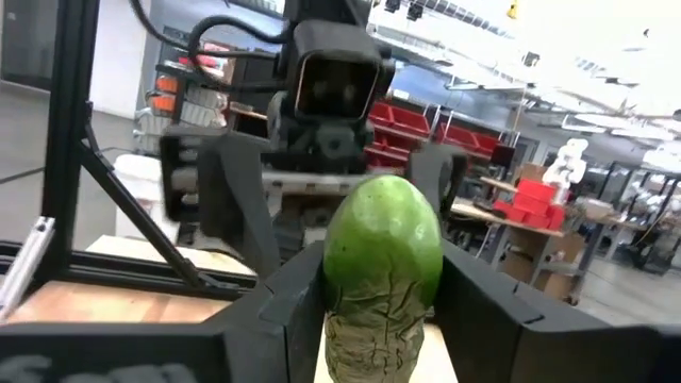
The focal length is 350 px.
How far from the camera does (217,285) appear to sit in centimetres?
61.3

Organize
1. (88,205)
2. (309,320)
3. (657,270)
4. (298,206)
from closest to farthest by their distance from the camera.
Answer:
(309,320) < (298,206) < (88,205) < (657,270)

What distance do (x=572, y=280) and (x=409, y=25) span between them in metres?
3.628

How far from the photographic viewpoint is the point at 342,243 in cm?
7.8

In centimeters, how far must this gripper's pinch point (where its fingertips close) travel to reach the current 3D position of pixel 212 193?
9.7

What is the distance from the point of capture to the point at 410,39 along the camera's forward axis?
4.697m

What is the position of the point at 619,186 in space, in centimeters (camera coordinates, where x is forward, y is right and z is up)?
(457.1, 373.6, 8.4)

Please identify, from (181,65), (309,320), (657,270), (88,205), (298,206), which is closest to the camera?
(309,320)

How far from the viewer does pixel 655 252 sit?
15.226 feet

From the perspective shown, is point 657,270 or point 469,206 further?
point 657,270

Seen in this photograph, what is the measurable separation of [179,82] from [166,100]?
146mm

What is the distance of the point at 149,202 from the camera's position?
2.063 metres

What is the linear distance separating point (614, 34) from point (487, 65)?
1391 mm

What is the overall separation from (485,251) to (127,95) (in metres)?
4.759

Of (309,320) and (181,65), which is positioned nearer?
(309,320)

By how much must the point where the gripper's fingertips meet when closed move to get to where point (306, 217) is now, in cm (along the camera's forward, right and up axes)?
(11.0, -3.3, 0.3)

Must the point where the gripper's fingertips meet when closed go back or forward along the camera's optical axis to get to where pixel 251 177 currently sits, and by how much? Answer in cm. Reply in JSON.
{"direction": "forward", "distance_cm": 5.3}

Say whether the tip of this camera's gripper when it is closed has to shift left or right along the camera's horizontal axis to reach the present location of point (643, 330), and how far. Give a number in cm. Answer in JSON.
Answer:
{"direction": "right", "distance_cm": 2.2}

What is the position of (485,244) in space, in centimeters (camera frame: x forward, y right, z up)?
(337.1, 141.3, -50.4)

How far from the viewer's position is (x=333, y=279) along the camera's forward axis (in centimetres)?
8.3

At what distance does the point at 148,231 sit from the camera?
0.559m

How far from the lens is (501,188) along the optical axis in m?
3.545

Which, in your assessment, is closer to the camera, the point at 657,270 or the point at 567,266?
the point at 567,266

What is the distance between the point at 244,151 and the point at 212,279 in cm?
52.3

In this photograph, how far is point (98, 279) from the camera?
0.561 metres

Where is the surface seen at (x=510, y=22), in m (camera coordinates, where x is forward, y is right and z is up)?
(4.240, 2.093, 2.119)

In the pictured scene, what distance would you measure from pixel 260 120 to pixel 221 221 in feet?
11.420
